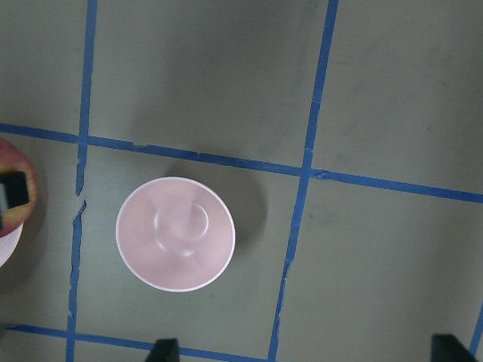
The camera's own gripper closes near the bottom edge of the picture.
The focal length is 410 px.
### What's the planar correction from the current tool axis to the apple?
Left 222mm, up 71mm

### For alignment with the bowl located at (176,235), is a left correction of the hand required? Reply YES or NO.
YES

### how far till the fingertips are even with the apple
166mm

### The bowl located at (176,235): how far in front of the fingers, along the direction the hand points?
305mm

